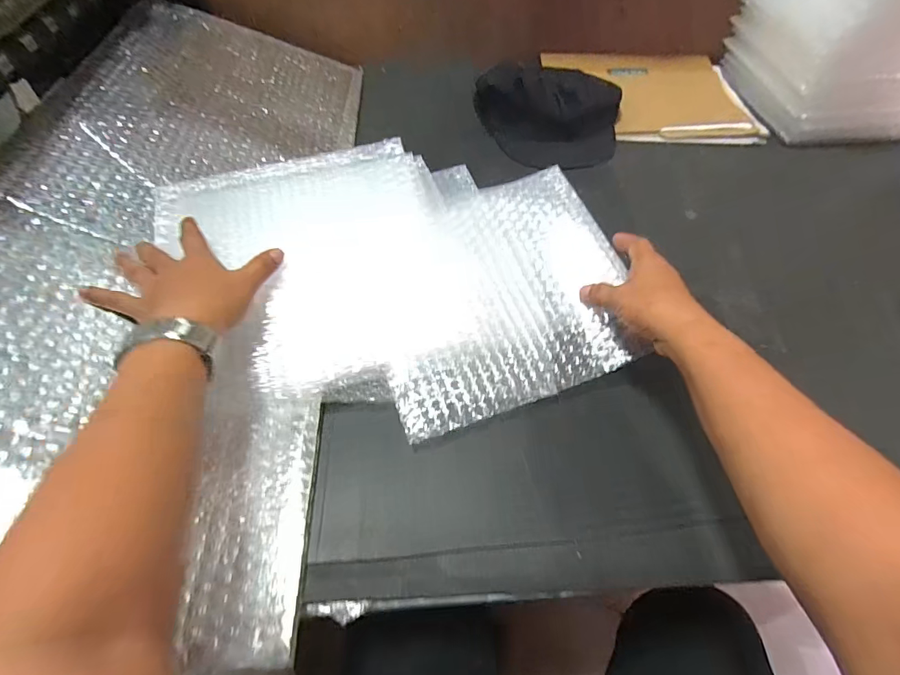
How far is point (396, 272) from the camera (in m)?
0.419
